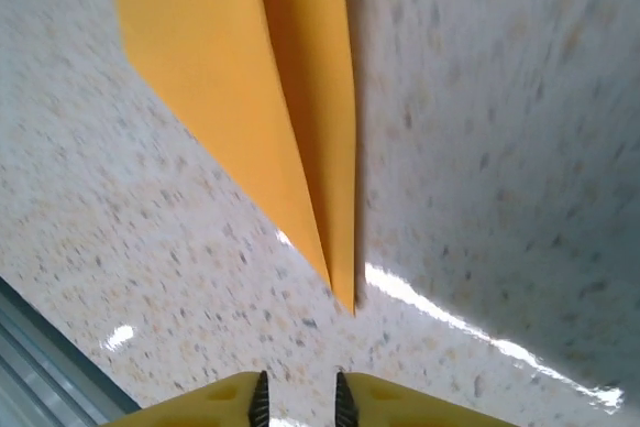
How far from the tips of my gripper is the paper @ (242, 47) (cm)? Looks like 10.5 cm.
